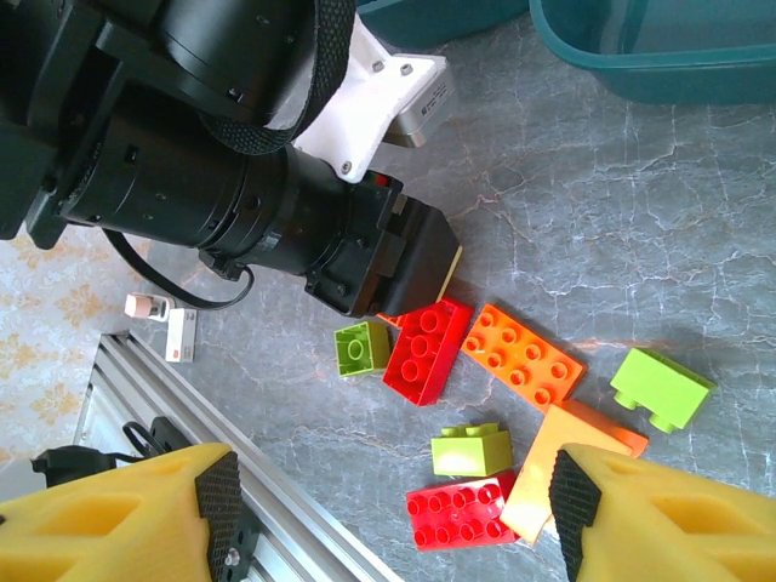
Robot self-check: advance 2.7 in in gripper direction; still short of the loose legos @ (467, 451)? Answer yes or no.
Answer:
yes
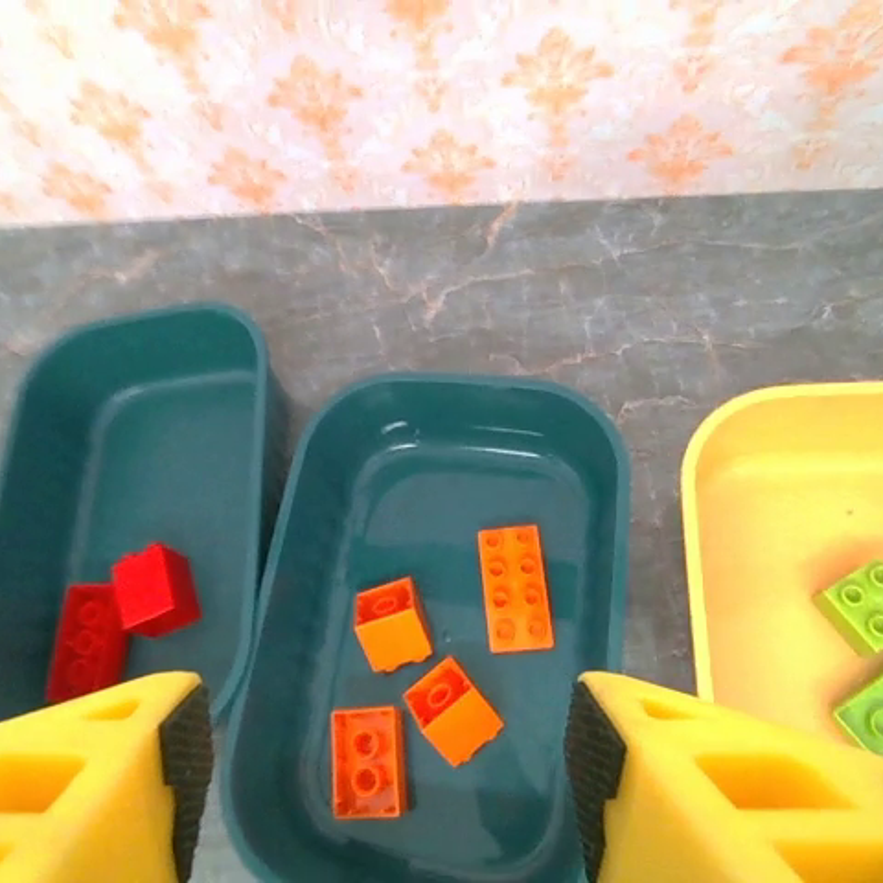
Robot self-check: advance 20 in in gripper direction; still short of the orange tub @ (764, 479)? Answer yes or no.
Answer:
no
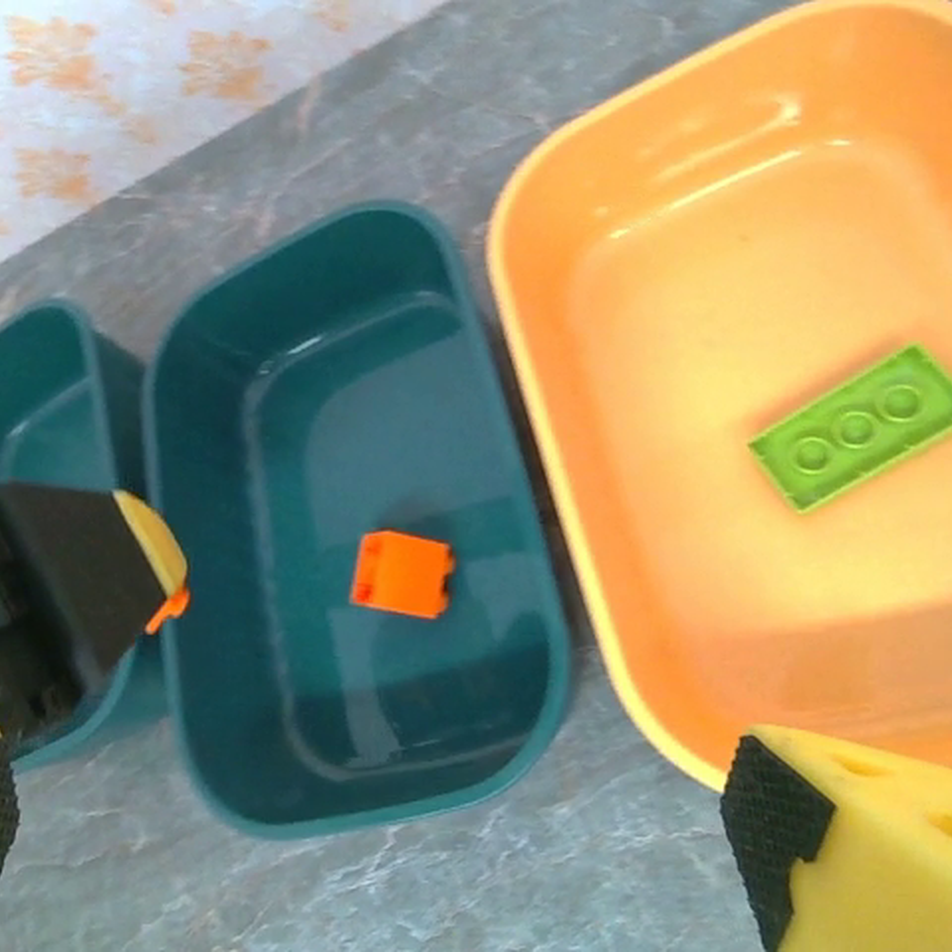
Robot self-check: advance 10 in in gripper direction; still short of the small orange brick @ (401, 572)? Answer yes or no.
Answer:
no
